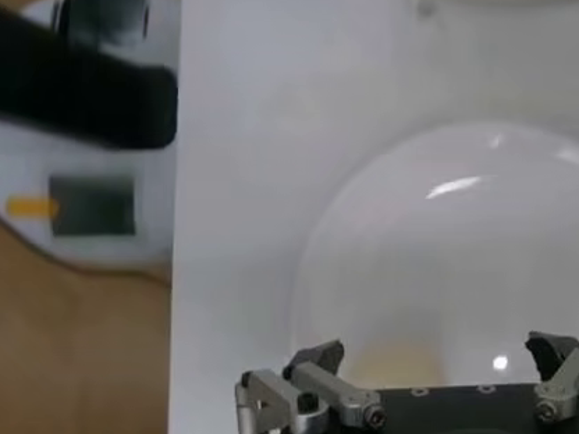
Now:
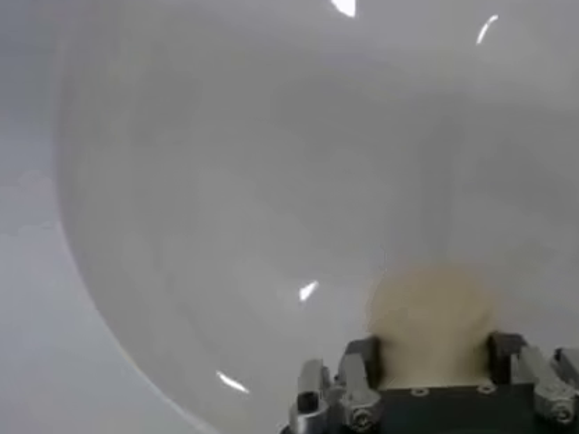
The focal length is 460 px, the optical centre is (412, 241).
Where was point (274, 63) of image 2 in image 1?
[399, 273]
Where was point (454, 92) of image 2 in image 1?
[512, 268]
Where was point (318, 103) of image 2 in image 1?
[429, 292]
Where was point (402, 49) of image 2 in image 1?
[475, 248]
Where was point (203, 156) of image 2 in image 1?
[366, 338]
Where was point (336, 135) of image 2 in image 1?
[443, 310]
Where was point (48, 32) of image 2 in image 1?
[266, 280]
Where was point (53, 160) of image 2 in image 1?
[278, 356]
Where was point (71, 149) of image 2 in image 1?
[289, 348]
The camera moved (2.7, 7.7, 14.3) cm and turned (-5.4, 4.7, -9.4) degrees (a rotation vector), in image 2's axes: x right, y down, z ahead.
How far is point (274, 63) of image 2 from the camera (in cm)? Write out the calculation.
Match in image 1: (399, 273)
Lens distortion: small
Without the rotation = (399, 273) rotated by (5.4, -4.7, 9.4) degrees = (360, 224)
Shift in y = 224 - 63 = 161 px
Pixels from centre = 224 - 241 = -17 px
Depth = (focal length × move down - pixels from centre × move ahead) / shift = (460 × 7.7 - (-17) × 14.3) / 161 = (3542 - (-243.1)) / 161 = 3785.1 / 161 = 23.5 cm
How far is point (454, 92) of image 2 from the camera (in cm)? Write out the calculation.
Match in image 1: (512, 268)
Lens distortion: small
Without the rotation = (512, 268) rotated by (5.4, -4.7, 9.4) degrees = (471, 237)
Shift in y = 237 - 92 = 145 px
Pixels from centre = 237 - 241 = -4 px
Depth = (focal length × move down - pixels from centre × move ahead) / shift = (460 × 7.7 - (-4) × 14.3) / 145 = (3542 - (-57.2)) / 145 = 3599.2 / 145 = 24.8 cm
